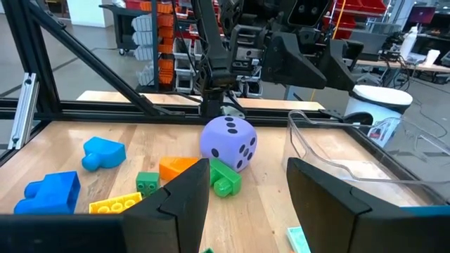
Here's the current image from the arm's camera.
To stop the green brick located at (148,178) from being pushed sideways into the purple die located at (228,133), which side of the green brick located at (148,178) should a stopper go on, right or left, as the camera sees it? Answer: right
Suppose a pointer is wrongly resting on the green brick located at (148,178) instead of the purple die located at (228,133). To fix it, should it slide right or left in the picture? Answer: right
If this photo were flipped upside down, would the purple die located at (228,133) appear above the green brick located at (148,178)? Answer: no
